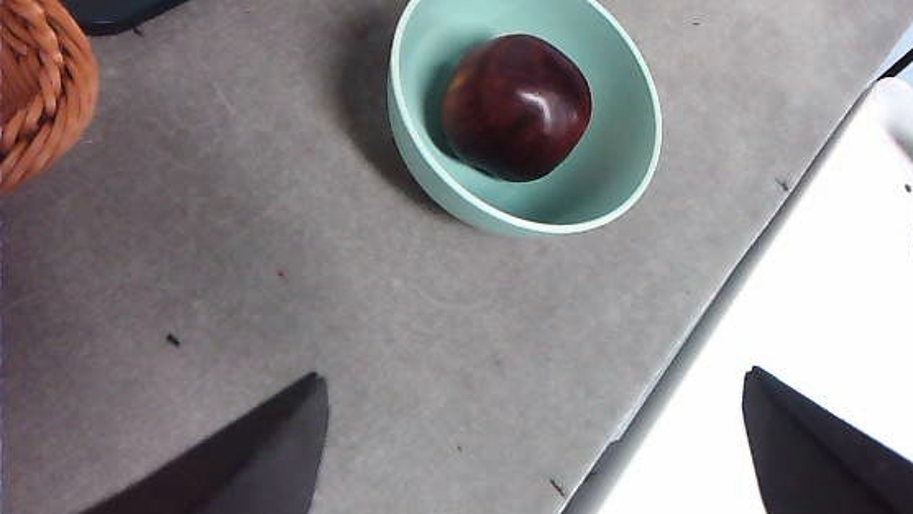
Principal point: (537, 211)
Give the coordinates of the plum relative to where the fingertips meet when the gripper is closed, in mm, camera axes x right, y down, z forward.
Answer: (-9, -71, 173)
